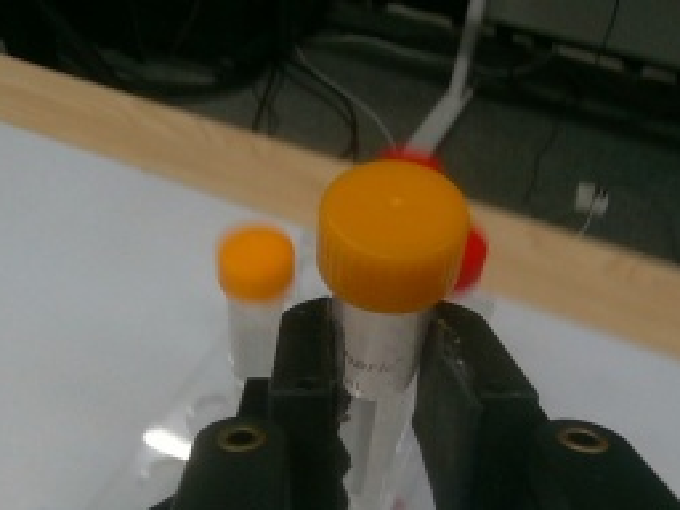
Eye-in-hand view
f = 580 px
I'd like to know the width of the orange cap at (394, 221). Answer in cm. 1.6 cm
